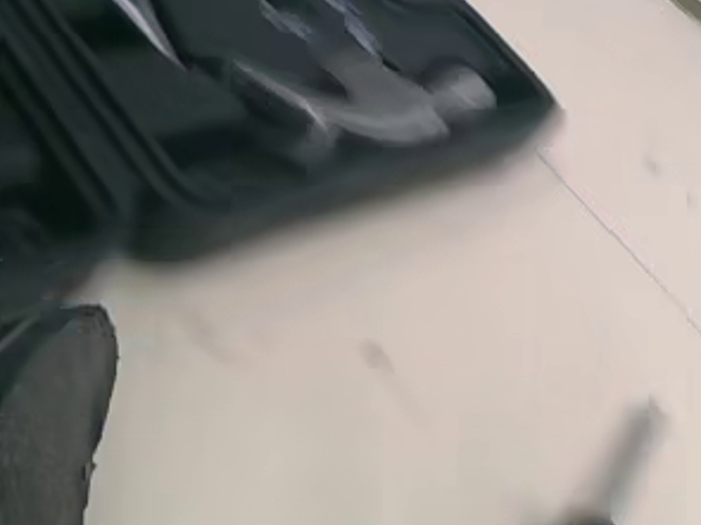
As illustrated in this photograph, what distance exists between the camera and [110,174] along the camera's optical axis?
22.6 centimetres

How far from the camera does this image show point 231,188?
0.260m

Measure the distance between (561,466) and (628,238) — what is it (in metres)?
0.131

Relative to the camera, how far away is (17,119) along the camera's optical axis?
0.233m

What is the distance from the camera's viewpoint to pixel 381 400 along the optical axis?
25.9 cm

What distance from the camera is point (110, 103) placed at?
243mm

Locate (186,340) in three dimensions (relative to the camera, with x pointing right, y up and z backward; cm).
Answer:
(-4.2, -2.0, -24.1)

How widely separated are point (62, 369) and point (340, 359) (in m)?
0.180

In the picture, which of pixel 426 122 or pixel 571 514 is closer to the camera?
pixel 571 514

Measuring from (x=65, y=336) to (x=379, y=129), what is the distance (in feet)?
0.709

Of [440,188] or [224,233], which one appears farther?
[440,188]

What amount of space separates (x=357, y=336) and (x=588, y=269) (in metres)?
0.116

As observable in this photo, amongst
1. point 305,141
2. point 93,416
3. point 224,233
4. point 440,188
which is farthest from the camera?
point 440,188

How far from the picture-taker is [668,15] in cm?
56.0

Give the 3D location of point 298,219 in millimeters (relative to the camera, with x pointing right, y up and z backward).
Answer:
(-15, 12, -269)

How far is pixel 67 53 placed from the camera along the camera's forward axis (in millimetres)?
249

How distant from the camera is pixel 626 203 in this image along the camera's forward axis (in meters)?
0.389

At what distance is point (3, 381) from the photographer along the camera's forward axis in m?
0.073

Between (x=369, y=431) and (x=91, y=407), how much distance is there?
0.521ft

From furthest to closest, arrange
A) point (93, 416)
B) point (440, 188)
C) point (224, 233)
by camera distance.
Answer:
point (440, 188)
point (224, 233)
point (93, 416)

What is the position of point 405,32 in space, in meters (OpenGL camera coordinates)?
(0.020, 0.086, -0.345)

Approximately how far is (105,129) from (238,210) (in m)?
0.039
